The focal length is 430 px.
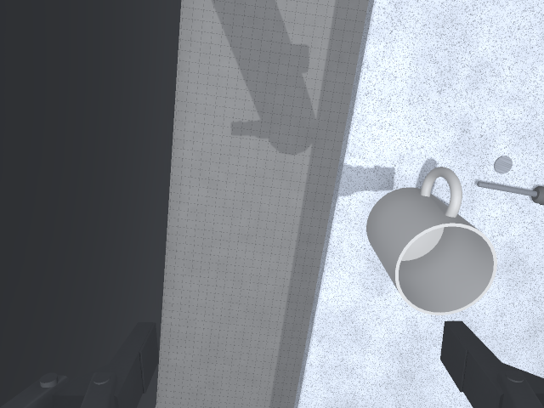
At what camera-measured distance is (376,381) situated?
0.554m

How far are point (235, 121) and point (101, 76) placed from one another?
605 mm

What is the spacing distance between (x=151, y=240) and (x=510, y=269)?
85.6 cm

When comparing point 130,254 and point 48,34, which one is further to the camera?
point 130,254

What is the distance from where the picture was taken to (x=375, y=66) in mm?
435

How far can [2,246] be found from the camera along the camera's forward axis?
0.430 m

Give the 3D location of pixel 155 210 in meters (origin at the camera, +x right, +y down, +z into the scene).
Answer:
(-0.305, 0.017, 1.115)

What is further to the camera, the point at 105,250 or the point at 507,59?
the point at 105,250

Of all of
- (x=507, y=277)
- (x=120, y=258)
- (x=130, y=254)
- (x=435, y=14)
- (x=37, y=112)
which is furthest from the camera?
(x=130, y=254)

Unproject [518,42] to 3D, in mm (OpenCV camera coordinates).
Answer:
(247, -162, 430)

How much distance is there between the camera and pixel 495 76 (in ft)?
1.441

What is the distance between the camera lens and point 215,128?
1227mm

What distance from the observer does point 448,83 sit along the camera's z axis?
441 millimetres

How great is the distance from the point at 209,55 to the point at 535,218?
0.926 meters

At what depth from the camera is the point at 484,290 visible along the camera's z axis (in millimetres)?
387

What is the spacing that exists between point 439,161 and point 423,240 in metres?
0.092

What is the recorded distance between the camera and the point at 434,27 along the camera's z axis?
0.424m
